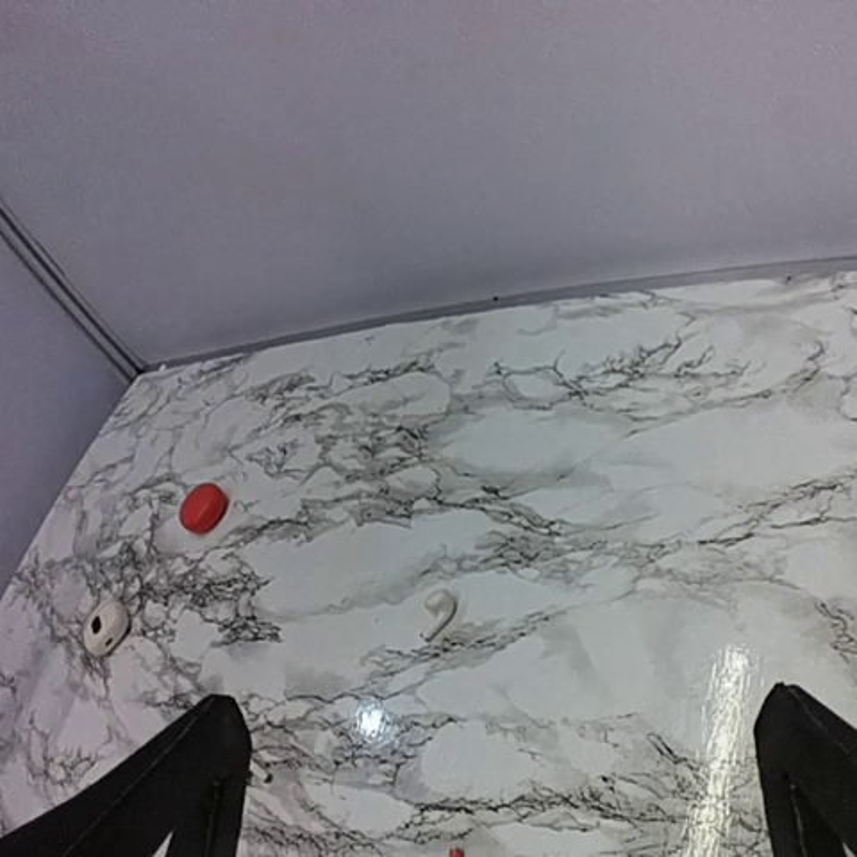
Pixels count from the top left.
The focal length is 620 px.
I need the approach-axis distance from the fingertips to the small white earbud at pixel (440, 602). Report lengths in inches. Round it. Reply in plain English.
In the pointing direction, the distance still to close between the jaws and the small white earbud at pixel (440, 602) is 8 inches.
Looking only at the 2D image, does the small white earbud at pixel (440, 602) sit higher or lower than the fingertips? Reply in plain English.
In the 2D image, the small white earbud at pixel (440, 602) appears higher than the fingertips.
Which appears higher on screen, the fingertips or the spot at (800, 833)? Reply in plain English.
In the photo, the fingertips appear higher than the spot at (800, 833).
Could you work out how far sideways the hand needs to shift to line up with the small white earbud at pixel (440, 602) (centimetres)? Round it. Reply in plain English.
The lateral move that lines the hand up with the small white earbud at pixel (440, 602) is 4 centimetres left.
